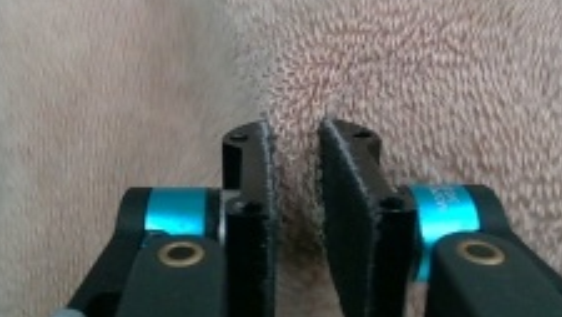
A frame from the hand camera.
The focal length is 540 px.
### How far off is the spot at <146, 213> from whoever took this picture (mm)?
80 millimetres

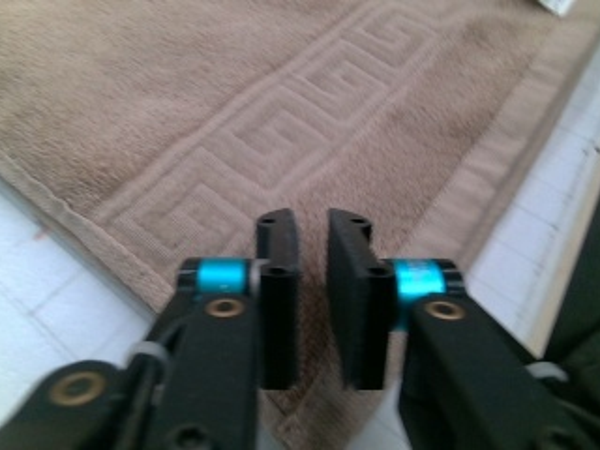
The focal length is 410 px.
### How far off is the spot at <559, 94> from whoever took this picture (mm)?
203 millimetres

